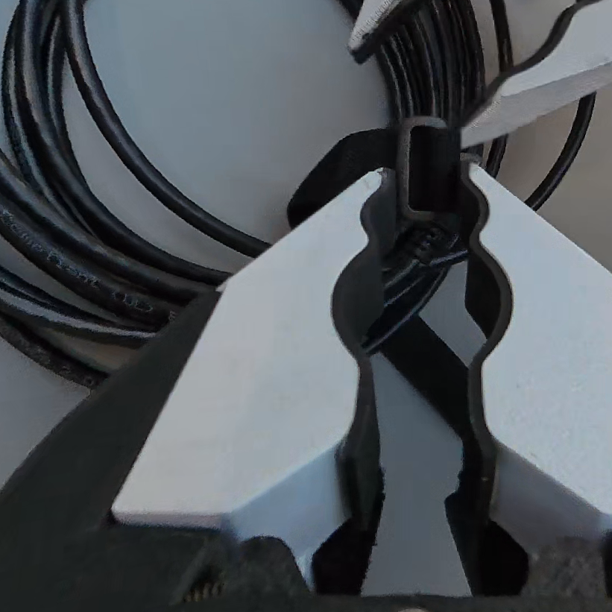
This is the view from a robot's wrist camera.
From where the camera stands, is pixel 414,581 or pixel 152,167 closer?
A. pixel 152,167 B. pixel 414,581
A
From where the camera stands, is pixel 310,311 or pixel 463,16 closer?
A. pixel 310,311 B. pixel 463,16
A
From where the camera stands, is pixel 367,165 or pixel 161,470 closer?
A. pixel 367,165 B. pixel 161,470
B
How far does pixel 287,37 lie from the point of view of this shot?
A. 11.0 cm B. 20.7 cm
B
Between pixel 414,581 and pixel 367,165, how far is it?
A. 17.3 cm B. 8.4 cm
A
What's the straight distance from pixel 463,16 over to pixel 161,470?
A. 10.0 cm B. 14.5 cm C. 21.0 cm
C
